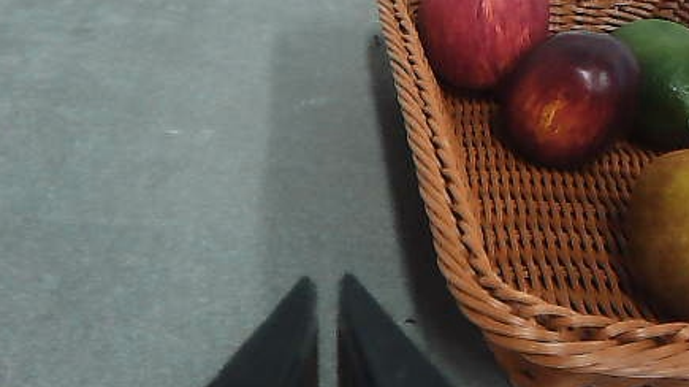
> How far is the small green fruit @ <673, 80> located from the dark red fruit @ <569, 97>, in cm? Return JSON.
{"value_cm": 6.1}
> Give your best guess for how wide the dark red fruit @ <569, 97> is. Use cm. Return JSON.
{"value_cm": 6.9}
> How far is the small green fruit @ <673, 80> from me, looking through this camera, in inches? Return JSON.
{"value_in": 13.5}
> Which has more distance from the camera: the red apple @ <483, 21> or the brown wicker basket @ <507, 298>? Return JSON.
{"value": "red apple"}
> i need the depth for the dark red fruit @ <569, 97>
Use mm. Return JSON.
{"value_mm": 321}
